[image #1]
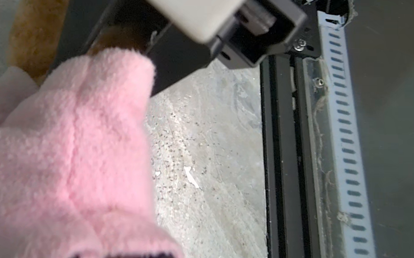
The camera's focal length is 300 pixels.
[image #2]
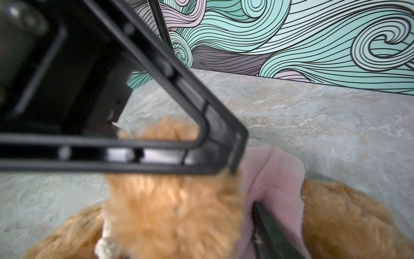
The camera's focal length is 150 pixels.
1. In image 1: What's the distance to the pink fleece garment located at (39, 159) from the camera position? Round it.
0.08 m
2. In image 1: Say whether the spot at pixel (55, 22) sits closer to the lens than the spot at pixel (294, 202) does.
yes
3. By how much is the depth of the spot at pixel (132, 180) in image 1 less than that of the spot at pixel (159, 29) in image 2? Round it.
0.56 m
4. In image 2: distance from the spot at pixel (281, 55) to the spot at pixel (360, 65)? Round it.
0.19 m
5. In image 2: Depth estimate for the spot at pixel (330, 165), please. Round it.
0.22 m
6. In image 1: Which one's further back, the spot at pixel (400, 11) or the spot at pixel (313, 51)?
the spot at pixel (400, 11)
